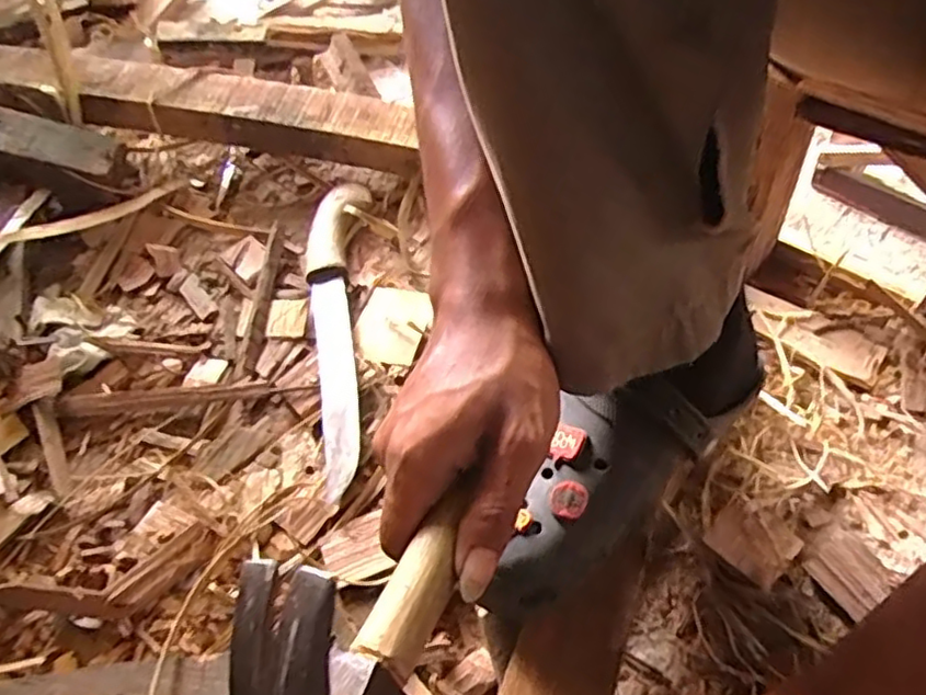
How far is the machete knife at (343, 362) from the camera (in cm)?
64.3
